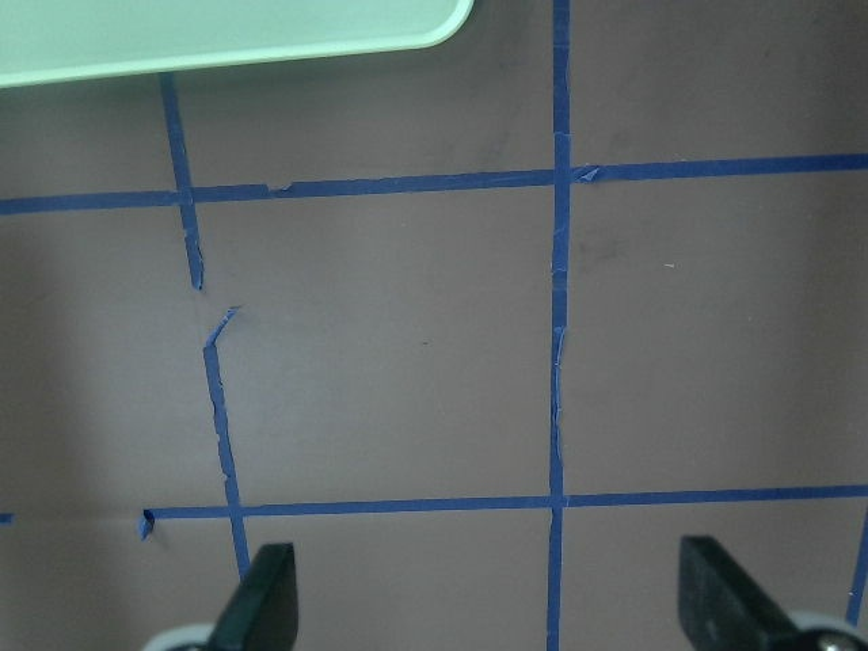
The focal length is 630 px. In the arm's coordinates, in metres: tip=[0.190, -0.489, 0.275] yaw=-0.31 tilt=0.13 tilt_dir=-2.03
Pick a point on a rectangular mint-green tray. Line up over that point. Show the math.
Rectangular mint-green tray: pixel (52, 40)
Going straight down, the gripper lands at: (464, 317)
Offset right in the image ≈ -0.248 m
Offset up in the image ≈ 0.180 m
Image right, in the arm's axes = (cos(yaw), sin(yaw)) = (cos(-0.31), sin(-0.31)) = (0.952, -0.305)
Image up, in the arm's axes = (-sin(yaw), cos(yaw)) = (0.305, 0.952)
Move = offset right * image right + offset up * image up = -0.248 * (0.952, -0.305) + 0.180 * (0.305, 0.952) = (-0.181, 0.247) m
Goal = tip + move = (0.190, -0.489) + (-0.181, 0.247) = (0.009, -0.242) m
Length of the move = sqrt((-0.181)^2 + 0.247^2) = 0.306 m
Lined up before the move (within 0.02 m)? 0.306 >= 0.02, so no
